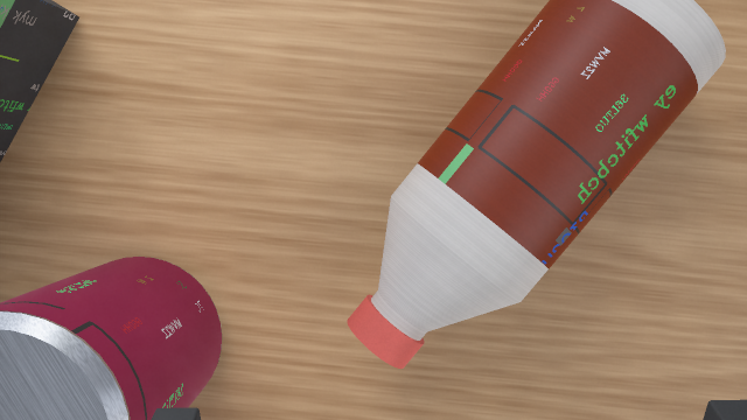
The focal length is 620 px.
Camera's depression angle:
85 deg
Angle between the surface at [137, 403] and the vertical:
0 deg
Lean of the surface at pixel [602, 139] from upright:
72 deg
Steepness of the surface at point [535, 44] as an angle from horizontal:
58 deg
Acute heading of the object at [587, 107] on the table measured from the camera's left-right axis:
51 deg
